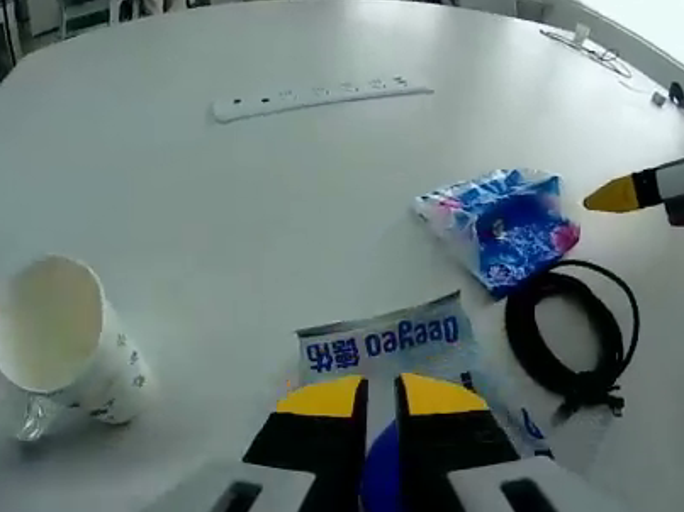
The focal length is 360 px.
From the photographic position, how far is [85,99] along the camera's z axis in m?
0.372

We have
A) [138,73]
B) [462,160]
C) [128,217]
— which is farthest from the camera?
[138,73]

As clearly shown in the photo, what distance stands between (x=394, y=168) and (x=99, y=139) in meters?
0.325

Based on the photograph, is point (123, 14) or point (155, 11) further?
point (155, 11)

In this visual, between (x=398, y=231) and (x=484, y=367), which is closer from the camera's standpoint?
(x=484, y=367)

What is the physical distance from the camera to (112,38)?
542 mm

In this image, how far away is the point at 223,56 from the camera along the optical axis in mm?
466

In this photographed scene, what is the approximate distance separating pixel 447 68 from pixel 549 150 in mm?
243

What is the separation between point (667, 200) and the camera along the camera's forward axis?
168mm

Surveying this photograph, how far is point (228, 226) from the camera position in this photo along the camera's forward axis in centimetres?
26.0

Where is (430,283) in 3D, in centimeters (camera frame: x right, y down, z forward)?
(6.1, 2.0, 24.5)

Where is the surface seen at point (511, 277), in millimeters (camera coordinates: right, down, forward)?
(125, 18, 245)

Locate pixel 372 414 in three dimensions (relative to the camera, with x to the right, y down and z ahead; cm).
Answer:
(1.5, 8.7, 18.1)

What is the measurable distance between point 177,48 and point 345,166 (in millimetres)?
433

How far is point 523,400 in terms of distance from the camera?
0.627ft

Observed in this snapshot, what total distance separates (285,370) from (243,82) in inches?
14.64

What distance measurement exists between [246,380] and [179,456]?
6.2 cm

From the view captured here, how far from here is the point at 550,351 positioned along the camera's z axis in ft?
0.654

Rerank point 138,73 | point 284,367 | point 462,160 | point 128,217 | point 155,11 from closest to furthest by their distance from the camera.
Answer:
point 284,367
point 128,217
point 462,160
point 138,73
point 155,11

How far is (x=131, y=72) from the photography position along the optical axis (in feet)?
1.399

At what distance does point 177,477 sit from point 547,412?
22.0 cm

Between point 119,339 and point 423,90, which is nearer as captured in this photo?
point 119,339

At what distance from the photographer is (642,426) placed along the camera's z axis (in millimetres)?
171
